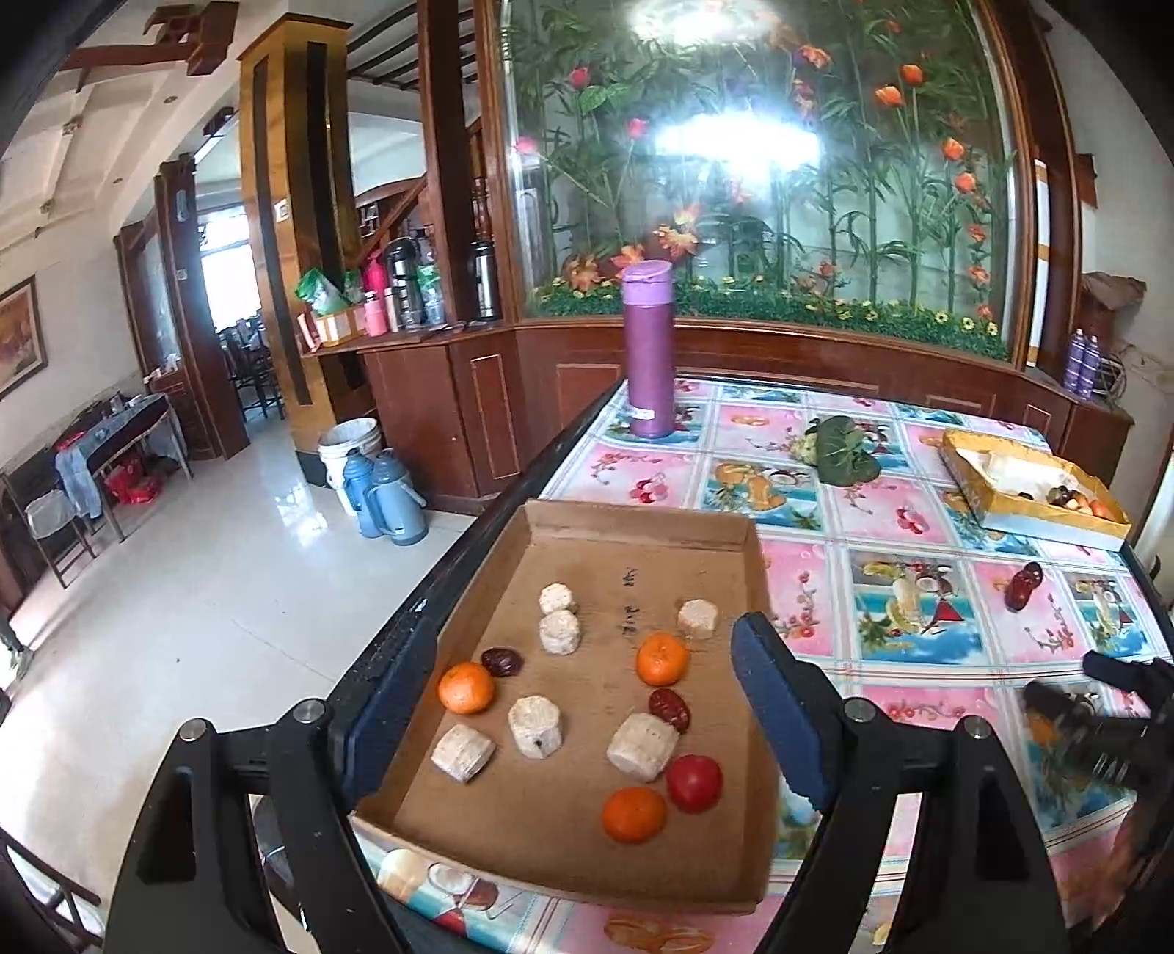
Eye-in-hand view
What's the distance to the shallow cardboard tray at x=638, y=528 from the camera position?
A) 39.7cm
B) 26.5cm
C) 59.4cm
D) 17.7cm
A) 39.7cm
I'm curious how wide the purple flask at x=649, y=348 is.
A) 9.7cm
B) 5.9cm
B) 5.9cm
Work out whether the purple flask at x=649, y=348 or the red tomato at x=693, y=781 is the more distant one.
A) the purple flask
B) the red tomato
A) the purple flask
